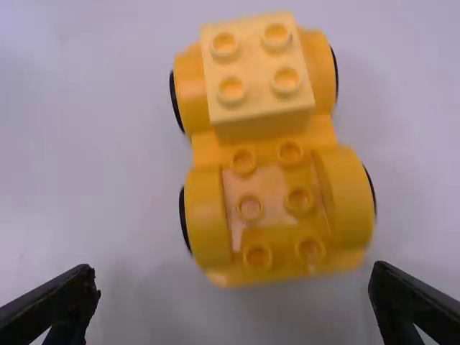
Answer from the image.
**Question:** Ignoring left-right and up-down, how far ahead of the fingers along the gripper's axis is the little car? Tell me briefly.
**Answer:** Approx. 2.0 cm.

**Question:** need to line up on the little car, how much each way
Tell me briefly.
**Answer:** Approximately 1.1 cm to the right and 3.7 cm up.

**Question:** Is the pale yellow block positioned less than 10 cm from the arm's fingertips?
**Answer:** Yes.

